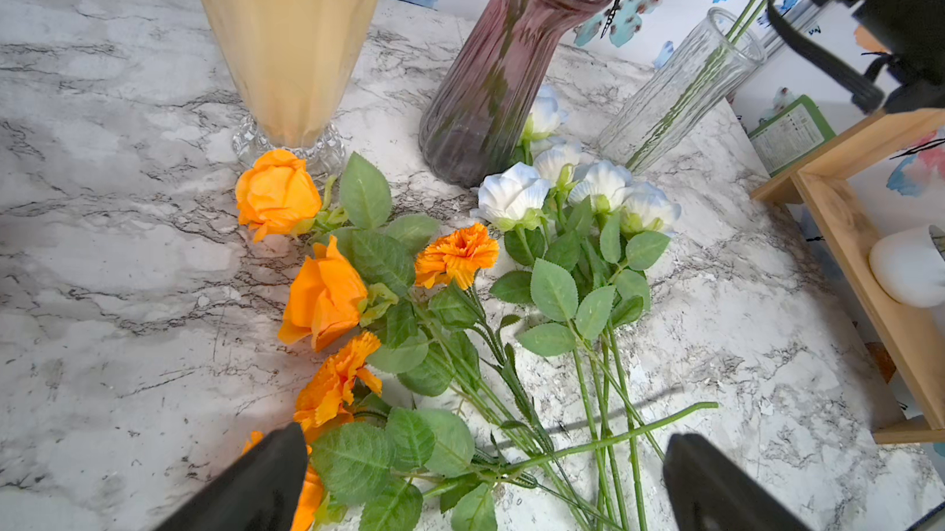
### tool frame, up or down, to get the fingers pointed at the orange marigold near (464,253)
down

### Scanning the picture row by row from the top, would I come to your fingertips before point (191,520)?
yes

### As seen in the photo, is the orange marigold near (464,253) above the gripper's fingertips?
yes

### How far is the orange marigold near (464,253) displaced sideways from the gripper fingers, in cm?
left by 1.4cm

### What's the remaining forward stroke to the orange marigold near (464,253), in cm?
~19.1cm

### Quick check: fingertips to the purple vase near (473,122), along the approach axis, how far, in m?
~0.300m

